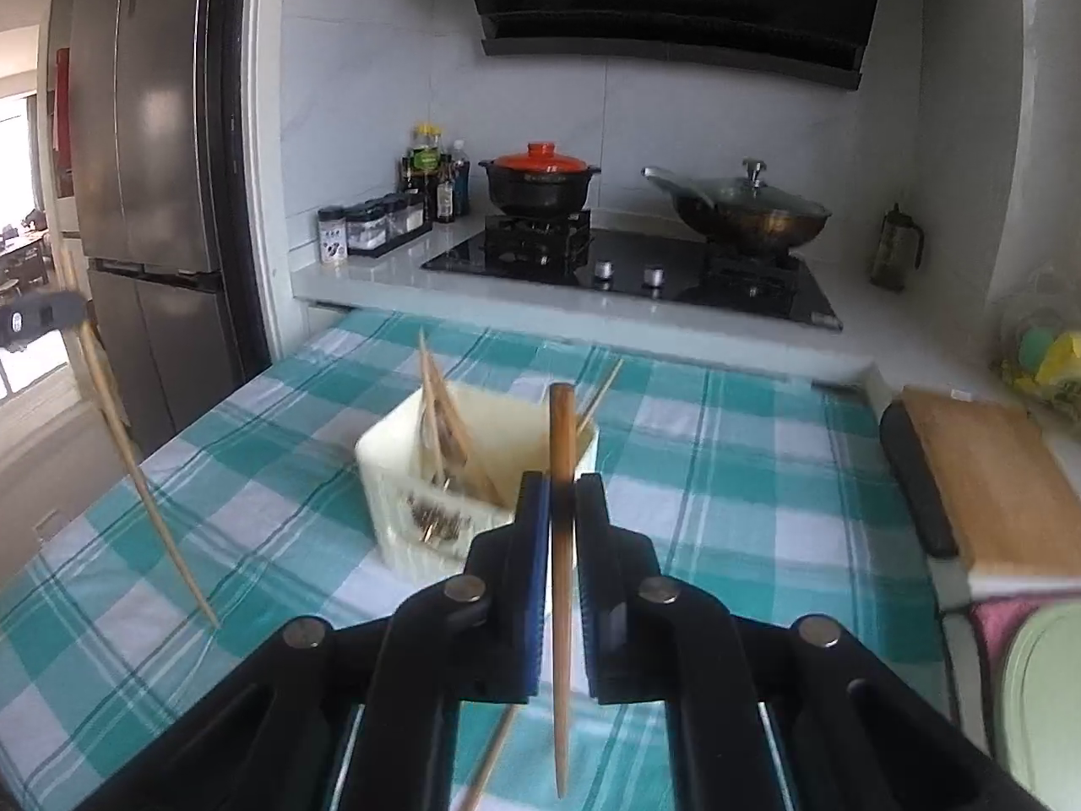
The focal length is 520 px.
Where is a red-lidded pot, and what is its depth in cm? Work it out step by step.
Position in the image: (541, 182)
Edge pixels: (490, 197), (591, 165)
Apparent size = sqrt((591 - 490)^2 + (197 - 165)^2) = 106 px
True size: about 21.5 cm
Distance from the camera = focal length * true size / apparent size = 520 * 21.5 / 106 = 105.5 cm
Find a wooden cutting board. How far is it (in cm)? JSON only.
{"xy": [991, 487], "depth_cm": 37.9}
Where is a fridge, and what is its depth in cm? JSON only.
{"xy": [147, 136], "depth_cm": 82.6}
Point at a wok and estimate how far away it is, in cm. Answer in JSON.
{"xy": [747, 215], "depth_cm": 82.3}
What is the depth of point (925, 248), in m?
0.907
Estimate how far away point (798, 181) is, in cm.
111.0
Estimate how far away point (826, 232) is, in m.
1.134
